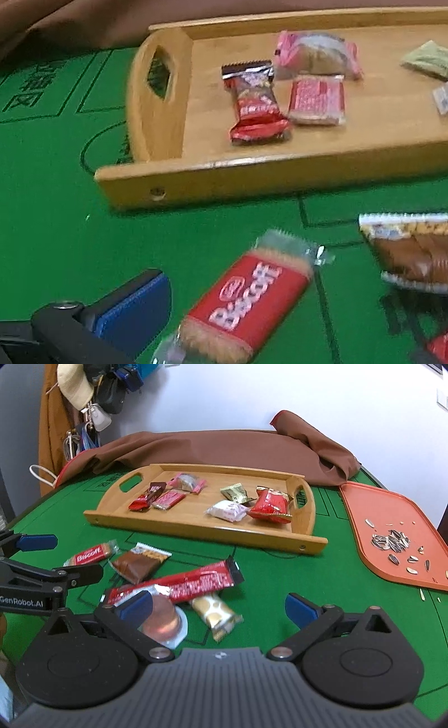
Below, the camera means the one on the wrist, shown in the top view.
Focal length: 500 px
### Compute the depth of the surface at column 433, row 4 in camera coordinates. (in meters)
0.466 m

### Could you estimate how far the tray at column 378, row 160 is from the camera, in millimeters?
256 mm

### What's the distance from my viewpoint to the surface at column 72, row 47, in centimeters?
50.8 cm

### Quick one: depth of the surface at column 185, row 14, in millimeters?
472 mm

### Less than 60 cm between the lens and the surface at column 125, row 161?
yes

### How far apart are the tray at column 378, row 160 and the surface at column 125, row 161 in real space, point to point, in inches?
6.3 in

